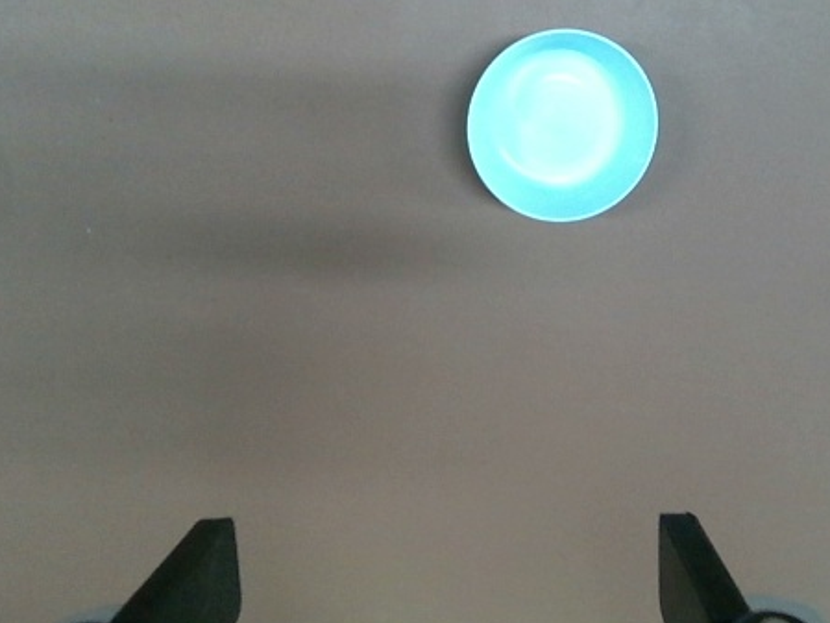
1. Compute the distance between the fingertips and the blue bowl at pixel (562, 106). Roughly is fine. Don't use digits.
thirty-five centimetres
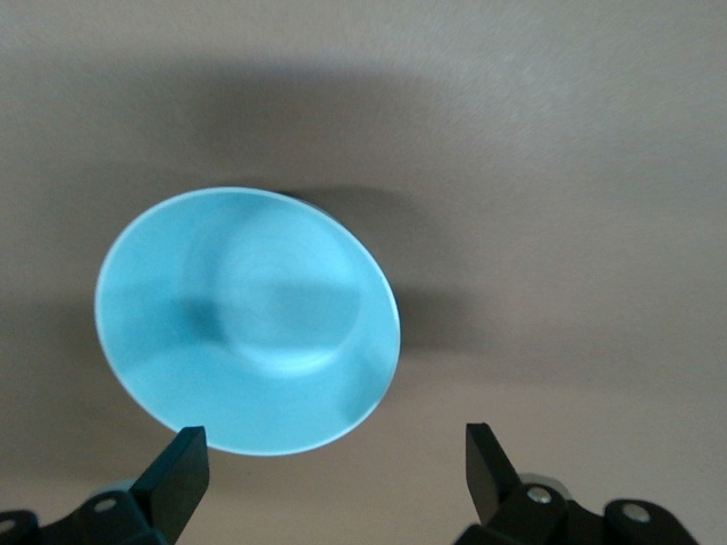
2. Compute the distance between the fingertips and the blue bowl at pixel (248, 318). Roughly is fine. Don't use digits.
eight centimetres
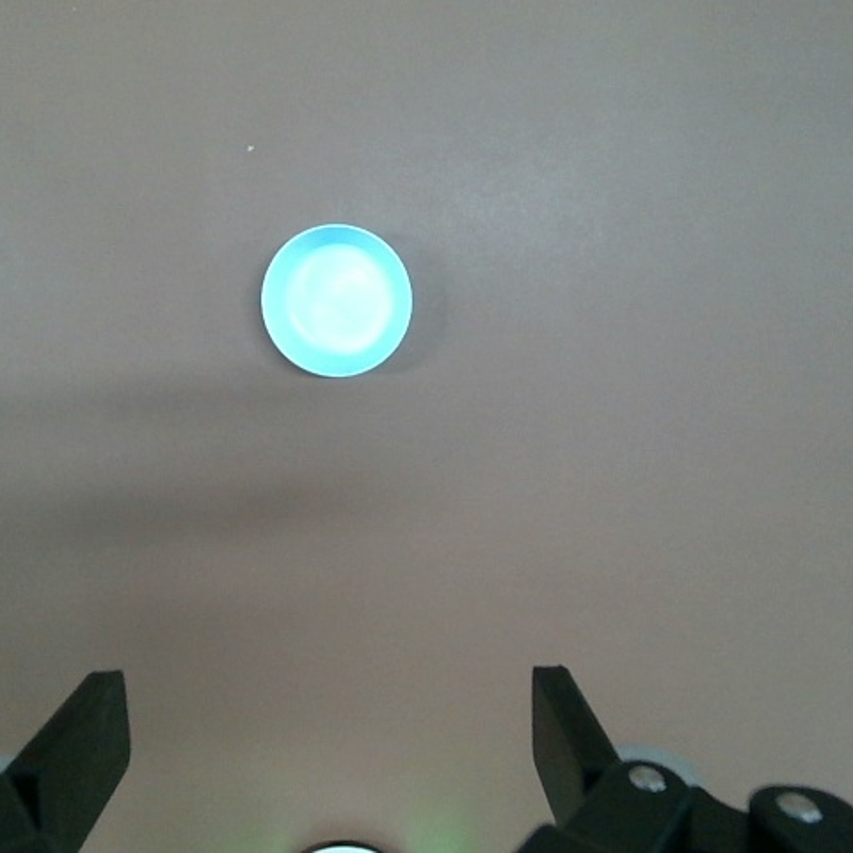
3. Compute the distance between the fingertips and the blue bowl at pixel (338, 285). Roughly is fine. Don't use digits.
forty-five centimetres
